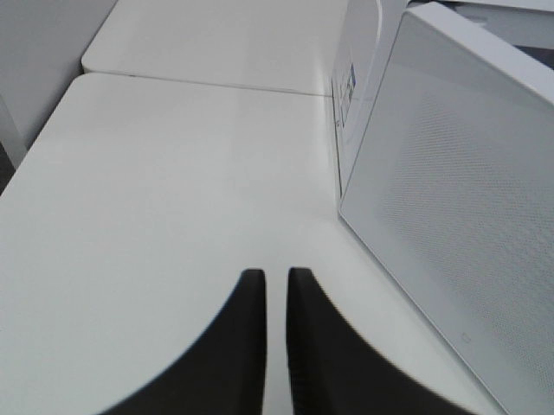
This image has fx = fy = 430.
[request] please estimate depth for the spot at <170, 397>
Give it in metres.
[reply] 0.063 m
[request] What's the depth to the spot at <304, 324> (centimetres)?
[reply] 9.6 cm
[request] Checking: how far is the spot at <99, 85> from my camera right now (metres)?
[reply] 0.612 m
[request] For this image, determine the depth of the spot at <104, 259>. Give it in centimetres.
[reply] 42.5 cm
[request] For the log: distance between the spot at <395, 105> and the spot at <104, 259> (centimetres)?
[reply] 30.9 cm
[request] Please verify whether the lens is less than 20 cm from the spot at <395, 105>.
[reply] No
